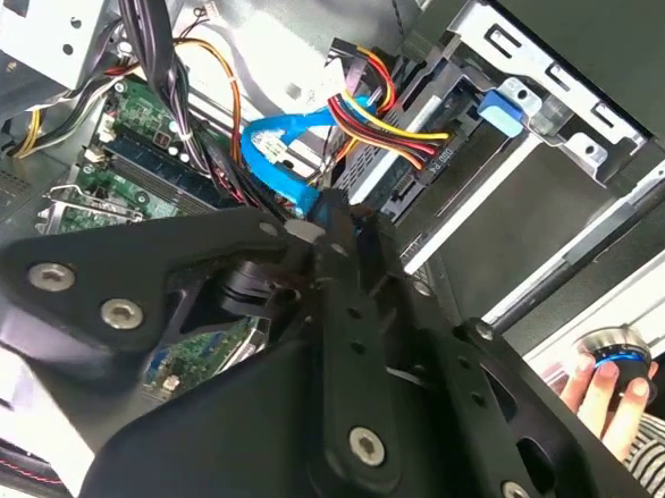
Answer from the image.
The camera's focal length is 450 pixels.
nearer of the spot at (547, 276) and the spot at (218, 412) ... the spot at (218, 412)
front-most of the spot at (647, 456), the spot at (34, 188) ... the spot at (34, 188)
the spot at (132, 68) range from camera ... 274 millimeters
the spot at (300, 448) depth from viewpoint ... 67 millimeters
